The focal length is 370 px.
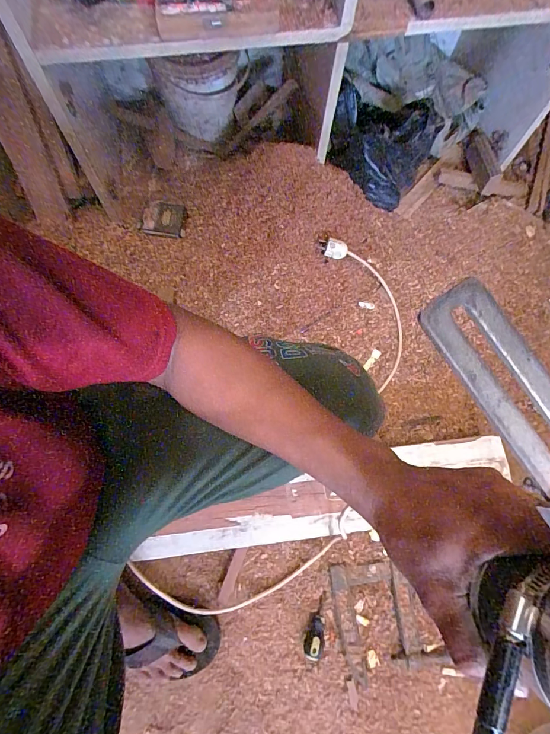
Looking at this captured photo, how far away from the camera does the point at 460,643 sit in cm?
20.0

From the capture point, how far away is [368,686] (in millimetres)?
610

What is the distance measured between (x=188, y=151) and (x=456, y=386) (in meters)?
0.842

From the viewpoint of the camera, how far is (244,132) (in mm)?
860

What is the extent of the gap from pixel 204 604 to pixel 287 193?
0.768 meters

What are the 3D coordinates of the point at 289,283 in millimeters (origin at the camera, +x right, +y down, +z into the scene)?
(30, -174, 766)

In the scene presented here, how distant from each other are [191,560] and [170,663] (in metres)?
0.146

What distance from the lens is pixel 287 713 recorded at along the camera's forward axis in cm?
60.2

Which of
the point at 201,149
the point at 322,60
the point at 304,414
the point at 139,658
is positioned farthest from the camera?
the point at 201,149

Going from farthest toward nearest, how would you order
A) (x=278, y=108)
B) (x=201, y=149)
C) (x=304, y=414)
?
1. (x=201, y=149)
2. (x=278, y=108)
3. (x=304, y=414)

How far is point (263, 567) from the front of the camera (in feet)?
2.159

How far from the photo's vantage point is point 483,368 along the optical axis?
4.33 inches

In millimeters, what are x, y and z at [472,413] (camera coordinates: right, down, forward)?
(394, 93, 738)

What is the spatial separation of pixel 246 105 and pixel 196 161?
17.0 centimetres

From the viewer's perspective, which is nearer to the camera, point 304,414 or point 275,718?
point 304,414

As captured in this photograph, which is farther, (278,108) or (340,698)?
(278,108)

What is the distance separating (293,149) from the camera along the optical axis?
69.3 cm

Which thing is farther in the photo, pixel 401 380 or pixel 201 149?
pixel 201 149

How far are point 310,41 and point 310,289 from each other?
39.5cm

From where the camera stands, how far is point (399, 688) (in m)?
0.613

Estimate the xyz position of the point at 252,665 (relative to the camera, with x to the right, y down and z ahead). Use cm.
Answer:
(-3.7, 49.8, 61.8)

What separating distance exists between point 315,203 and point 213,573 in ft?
2.399

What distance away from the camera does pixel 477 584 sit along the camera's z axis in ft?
0.678
